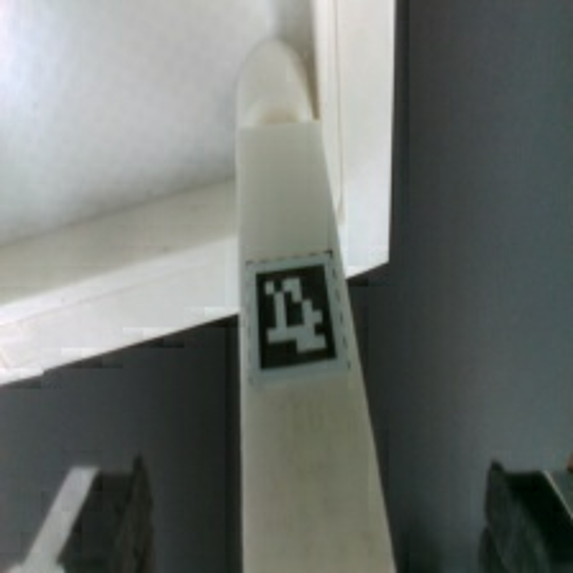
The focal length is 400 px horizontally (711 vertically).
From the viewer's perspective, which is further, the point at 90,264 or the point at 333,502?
the point at 90,264

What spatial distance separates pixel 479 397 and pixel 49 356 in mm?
273

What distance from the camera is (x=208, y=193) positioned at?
0.19 metres

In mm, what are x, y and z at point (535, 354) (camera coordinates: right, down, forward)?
(169, 28, 280)

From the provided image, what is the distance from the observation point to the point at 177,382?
10.13 inches

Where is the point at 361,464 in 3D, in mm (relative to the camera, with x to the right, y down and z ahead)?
(16, 23, 92)

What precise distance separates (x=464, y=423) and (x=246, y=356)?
249 millimetres

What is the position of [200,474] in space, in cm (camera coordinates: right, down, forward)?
(-6.7, 8.0, 30.0)

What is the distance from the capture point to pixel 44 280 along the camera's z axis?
7.34 inches

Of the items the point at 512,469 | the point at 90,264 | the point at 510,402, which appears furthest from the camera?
the point at 512,469

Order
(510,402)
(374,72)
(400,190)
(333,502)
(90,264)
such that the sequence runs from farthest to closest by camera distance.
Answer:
(510,402) > (400,190) > (90,264) > (374,72) > (333,502)

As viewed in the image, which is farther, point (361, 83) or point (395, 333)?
point (395, 333)

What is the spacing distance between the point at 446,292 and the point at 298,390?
17.4cm

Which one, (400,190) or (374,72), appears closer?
(374,72)

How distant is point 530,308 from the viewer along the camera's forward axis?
260 millimetres

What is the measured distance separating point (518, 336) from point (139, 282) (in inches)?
9.34

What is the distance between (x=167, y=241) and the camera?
0.18 metres

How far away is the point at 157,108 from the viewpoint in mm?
179

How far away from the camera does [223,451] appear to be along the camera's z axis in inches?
11.48

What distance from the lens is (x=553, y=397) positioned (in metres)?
0.30

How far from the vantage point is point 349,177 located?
173 mm

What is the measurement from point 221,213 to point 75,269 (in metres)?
0.07
